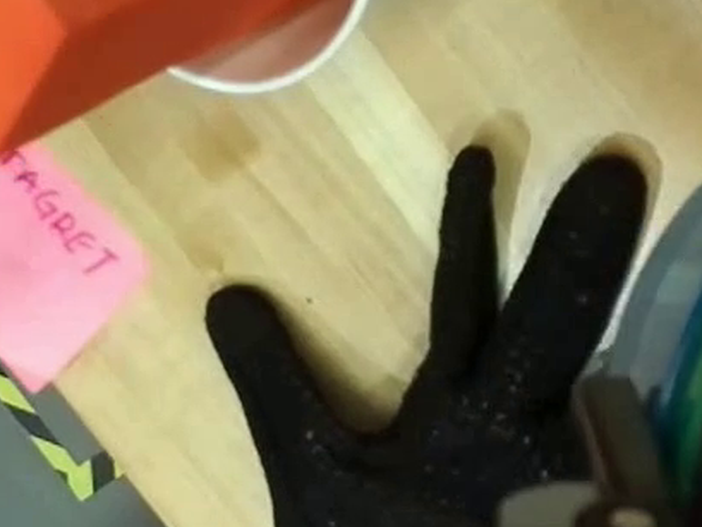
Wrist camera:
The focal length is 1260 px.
- So how much further back is the surface at (366, 392) than the surface at (627, 519), then, in mm?
= 296
- Which has the lower depth value, the surface at (395, 342) or the surface at (656, 452)?
= surface at (656, 452)
- Order the black glove at (438, 452) and the surface at (117, 320) by distance to the camera: which is closest?
= black glove at (438, 452)
- What's the distance from my viewpoint to the surface at (258, 249), in mm?
= 418
- How much distance separates the camera from the surface at (340, 478), in mm?
= 409
- distance from the surface at (366, 392) to the black glove at (438, 452), in mm?
= 46
